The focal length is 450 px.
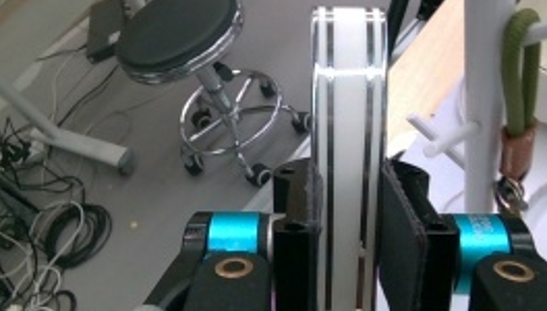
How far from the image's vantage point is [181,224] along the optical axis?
1292 millimetres

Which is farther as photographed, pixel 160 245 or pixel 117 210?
pixel 117 210

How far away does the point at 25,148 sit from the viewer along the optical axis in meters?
1.745

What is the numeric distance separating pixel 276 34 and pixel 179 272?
170.7cm

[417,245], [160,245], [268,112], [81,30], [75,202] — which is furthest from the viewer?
[81,30]

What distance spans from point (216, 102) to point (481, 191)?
106.4 centimetres

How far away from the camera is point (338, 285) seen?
93mm

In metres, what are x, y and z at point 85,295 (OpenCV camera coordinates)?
(-0.518, 0.388, 1.255)

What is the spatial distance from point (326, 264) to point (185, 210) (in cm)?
126.2

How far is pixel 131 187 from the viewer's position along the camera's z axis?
145.4 cm

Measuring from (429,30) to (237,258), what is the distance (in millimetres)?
512

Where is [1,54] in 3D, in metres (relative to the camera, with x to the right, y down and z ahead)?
(-0.932, -0.343, 1.603)

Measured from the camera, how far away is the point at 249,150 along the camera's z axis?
53.34 inches

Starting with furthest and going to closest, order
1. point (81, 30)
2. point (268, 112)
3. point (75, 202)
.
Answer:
point (81, 30)
point (75, 202)
point (268, 112)

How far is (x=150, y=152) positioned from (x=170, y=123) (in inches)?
5.05

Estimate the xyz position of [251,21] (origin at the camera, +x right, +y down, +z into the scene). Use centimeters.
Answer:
(-8.4, -53.3, 182.7)

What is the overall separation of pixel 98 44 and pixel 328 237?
215.7 cm

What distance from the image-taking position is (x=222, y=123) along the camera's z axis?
1.347 meters

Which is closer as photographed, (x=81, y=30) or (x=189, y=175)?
(x=189, y=175)

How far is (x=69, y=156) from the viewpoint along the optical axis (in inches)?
65.47

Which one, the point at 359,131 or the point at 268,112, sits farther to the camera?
the point at 268,112

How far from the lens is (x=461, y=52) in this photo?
1.582ft

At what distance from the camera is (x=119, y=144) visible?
161.7cm
